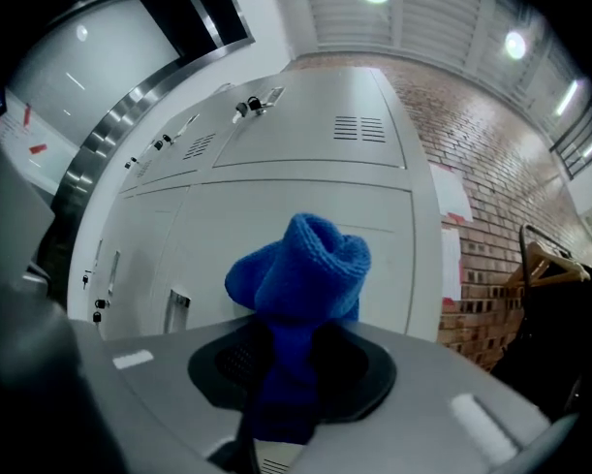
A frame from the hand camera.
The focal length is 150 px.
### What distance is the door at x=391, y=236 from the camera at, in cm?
11.2 cm

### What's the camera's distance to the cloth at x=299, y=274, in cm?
6.2 cm

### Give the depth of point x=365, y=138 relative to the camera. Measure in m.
0.155 m

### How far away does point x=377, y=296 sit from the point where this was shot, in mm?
100 mm

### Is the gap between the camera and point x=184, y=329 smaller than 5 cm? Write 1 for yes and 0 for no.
0

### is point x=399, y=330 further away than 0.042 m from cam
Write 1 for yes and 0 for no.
1

